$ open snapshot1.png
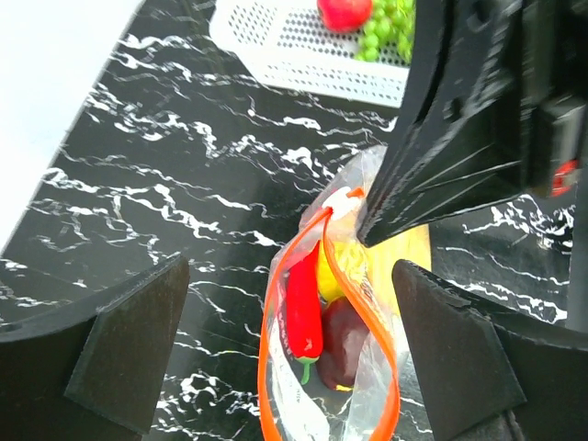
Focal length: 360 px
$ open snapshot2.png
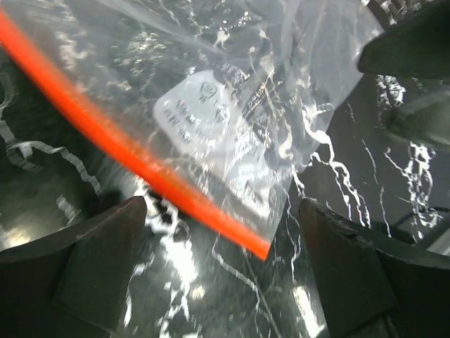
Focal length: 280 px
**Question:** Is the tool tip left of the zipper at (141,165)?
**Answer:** no

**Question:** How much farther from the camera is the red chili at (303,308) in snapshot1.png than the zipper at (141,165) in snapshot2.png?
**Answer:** 5.0 inches

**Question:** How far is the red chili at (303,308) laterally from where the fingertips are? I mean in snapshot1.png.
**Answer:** right: 0.3 inches

